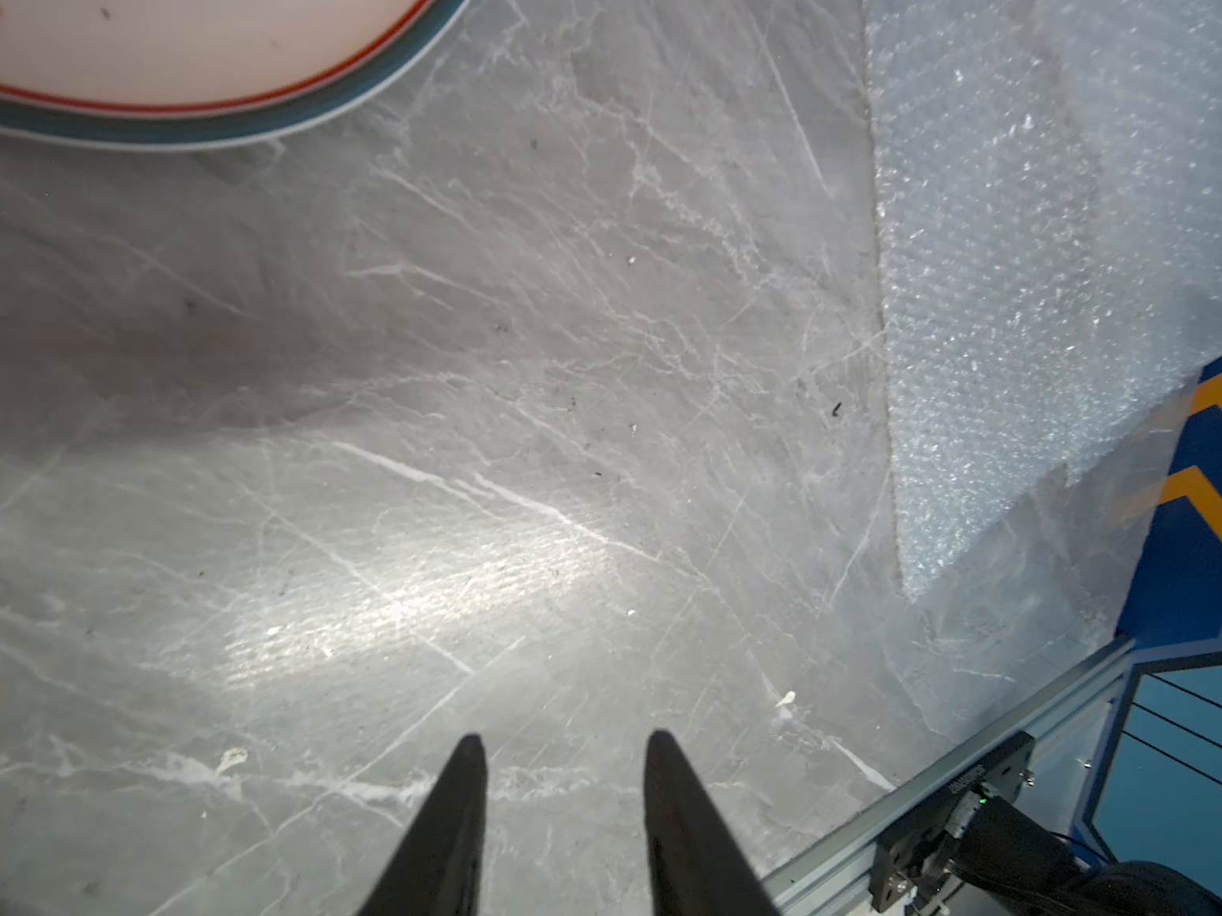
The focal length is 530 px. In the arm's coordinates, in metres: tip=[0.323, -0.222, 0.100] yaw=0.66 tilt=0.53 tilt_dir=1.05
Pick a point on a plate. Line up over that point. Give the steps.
Plate: at (96, 73)
Going straight down, the gripper lands at: (446, 571)
Error right in the picture ≈ -0.060 m
Error up in the picture ≈ 0.111 m
Picture right, in the arm's axes = (cos(yaw), sin(yaw)) = (cos(0.66), sin(0.66)) = (0.790, 0.613)
Picture up, in the arm's axes = (-sin(yaw), cos(yaw)) = (-0.613, 0.790)
Move = error right × picture right + error up × picture up = -0.060 × (0.790, 0.613) + 0.111 × (-0.613, 0.790) = (-0.115, 0.051) m
Goal = tip + move = (0.323, -0.222) + (-0.115, 0.051) = (0.208, -0.171) m
Length of the move = √((-0.115)² + 0.051²) = 0.126 m
Lined up to begin with (within 0.02 m)? 0.126 ≥ 0.02, so no
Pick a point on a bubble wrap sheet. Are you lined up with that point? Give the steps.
Bubble wrap sheet: at (1106, 142)
Going straight down, the gripper lands at: (446, 571)
Error right in the picture ≈ 0.355 m
Error up in the picture ≈ 0.150 m
Picture right, in the arm's axes = (cos(yaw), sin(yaw)) = (cos(0.66), sin(0.66)) = (0.790, 0.613)
Picture up, in the arm's axes = (-sin(yaw), cos(yaw)) = (-0.613, 0.790)
Move = error right × picture right + error up × picture up = 0.355 × (0.790, 0.613) + 0.150 × (-0.613, 0.790) = (0.189, 0.336) m
Goal = tip + move = (0.323, -0.222) + (0.189, 0.336) = (0.512, 0.114) m
Length of the move = √(0.189² + 0.336²) = 0.386 m
Lined up (within 0.02 m)? 0.386 ≥ 0.02, so no
